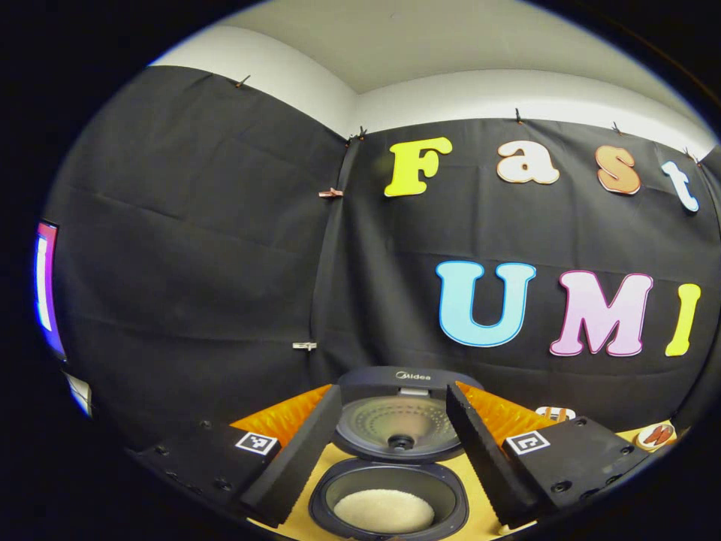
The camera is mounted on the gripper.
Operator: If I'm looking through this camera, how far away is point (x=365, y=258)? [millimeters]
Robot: Around 972 mm
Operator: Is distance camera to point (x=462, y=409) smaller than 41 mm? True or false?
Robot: False
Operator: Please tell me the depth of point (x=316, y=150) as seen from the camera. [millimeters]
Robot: Around 1093 mm
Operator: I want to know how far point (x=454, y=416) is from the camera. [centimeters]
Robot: Around 11 cm
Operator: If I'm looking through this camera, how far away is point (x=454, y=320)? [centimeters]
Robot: Around 72 cm
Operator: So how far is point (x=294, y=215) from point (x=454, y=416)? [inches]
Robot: Around 40 in
